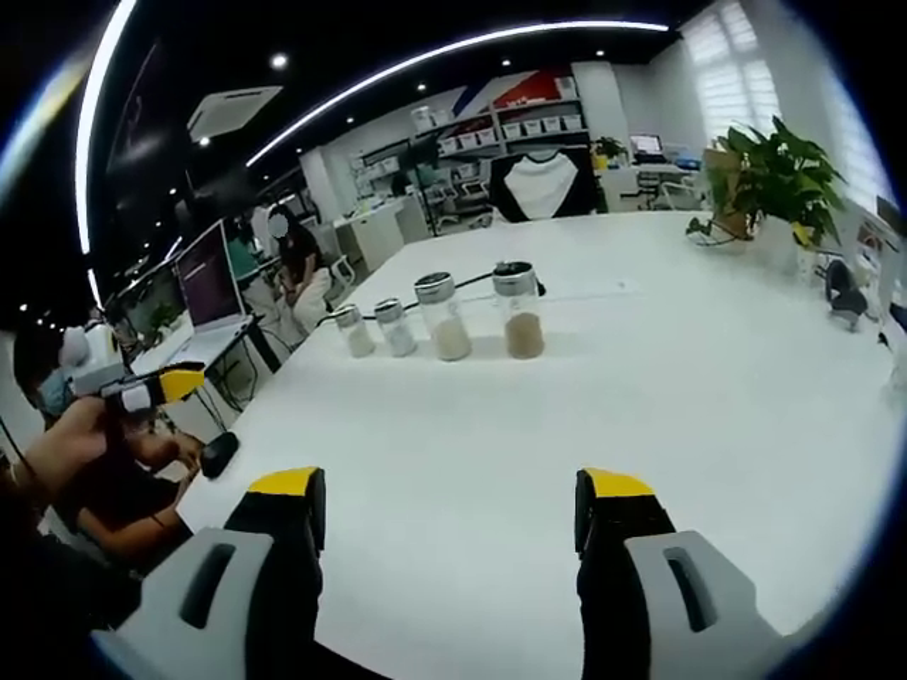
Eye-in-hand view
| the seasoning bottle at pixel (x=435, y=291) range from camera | 38.9 cm |
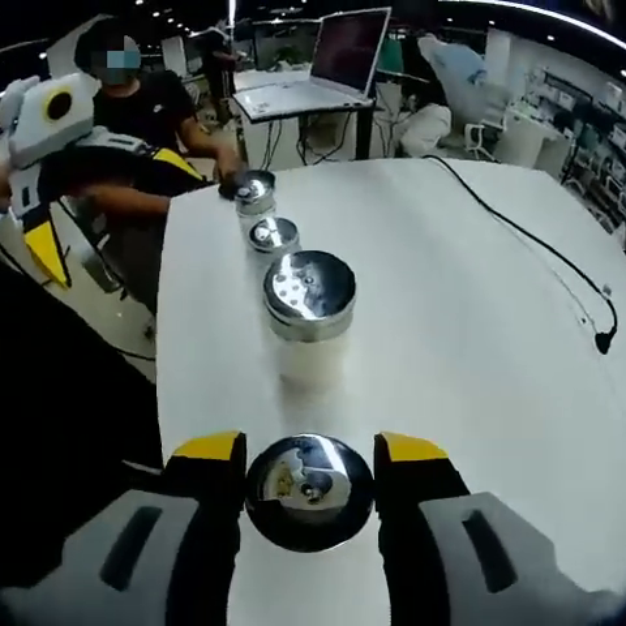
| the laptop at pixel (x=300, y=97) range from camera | 48.4 cm |
